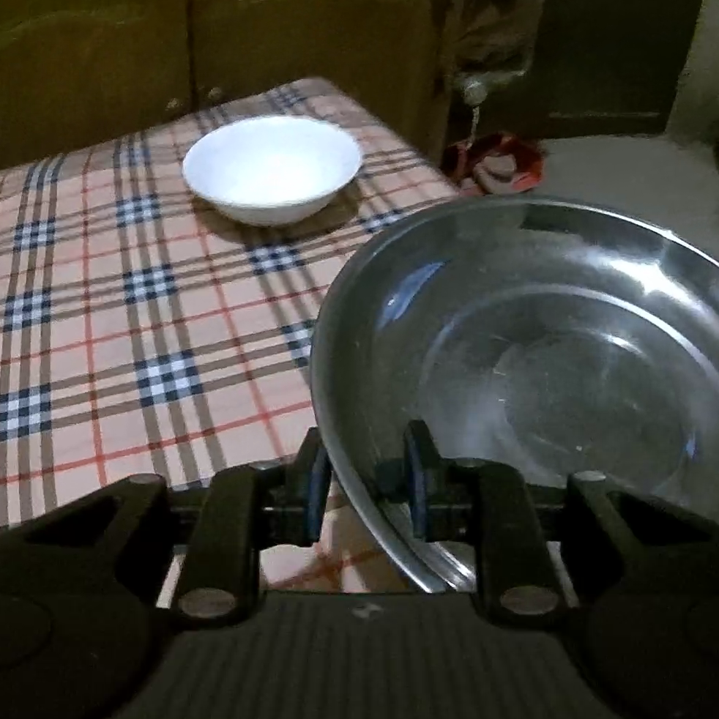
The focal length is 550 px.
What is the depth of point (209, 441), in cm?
29.5
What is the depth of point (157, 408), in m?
0.308
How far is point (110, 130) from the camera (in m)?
0.648
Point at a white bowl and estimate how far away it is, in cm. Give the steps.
Position in the image: (269, 170)
Endpoints: (186, 179), (361, 162)
Span in the image = √((361 − 186)² + (179 − 162)²) = 176 px
Actual span ≈ 14.7 cm
Depth = focal length × actual span ÷ span in the image = 550 × 14.7 ÷ 176 = 45.9 cm
